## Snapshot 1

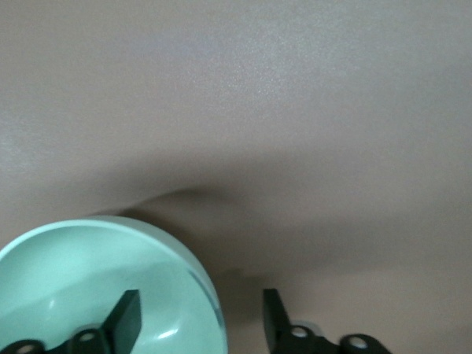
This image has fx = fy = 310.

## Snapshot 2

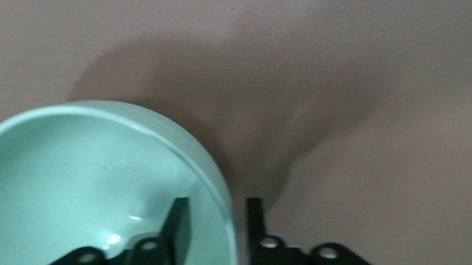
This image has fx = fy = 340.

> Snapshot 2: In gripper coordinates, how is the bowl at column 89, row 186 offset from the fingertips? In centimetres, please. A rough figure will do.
7 centimetres to the left, 0 centimetres up, 3 centimetres forward.
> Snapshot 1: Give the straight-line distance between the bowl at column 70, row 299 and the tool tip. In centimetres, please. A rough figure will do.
10 centimetres.
